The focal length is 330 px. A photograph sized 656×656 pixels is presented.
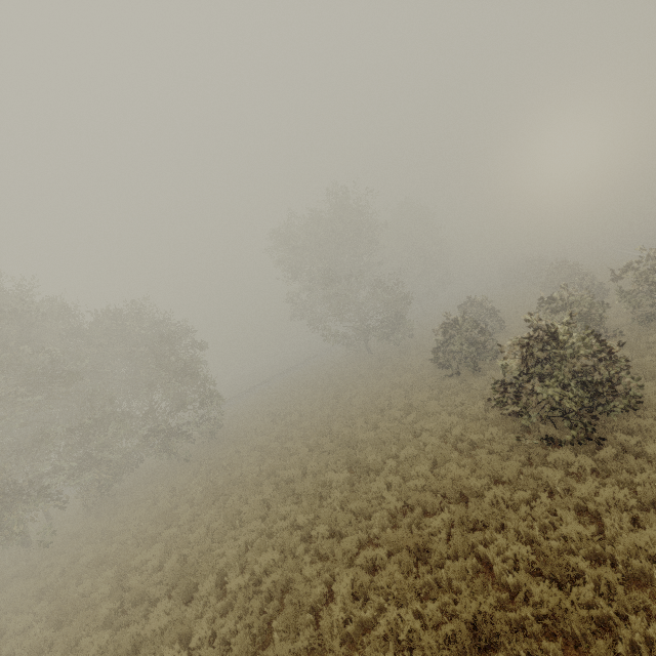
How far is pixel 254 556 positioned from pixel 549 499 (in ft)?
27.1

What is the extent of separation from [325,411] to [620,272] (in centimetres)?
1747

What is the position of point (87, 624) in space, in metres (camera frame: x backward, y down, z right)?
(-10.02, 9.06, -7.34)

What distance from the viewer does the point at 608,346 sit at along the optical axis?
9.02m

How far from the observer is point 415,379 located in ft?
67.3

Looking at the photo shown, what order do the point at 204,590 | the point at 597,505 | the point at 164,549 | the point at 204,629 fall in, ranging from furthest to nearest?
the point at 164,549 > the point at 204,590 > the point at 204,629 > the point at 597,505

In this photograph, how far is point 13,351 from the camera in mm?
16531

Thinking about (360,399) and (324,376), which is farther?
(324,376)

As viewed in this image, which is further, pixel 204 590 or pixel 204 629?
pixel 204 590

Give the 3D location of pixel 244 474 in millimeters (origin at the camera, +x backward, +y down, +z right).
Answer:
(-16406, 7306, -4178)

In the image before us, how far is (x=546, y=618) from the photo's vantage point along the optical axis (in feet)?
18.5

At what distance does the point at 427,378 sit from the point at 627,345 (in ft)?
32.0

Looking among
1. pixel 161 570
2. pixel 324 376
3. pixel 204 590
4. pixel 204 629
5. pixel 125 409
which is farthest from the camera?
pixel 324 376

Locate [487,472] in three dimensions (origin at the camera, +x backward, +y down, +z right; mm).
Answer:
(-9414, 4133, 4575)

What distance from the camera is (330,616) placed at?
6656mm

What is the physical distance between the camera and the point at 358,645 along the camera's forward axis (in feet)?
21.3

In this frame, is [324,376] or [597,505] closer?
[597,505]

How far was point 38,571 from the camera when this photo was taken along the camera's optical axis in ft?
48.6

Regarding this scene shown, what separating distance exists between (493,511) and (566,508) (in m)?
1.55

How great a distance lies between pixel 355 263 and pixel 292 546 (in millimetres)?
28964

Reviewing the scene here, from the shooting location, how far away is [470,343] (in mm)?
18125

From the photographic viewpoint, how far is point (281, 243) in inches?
1298
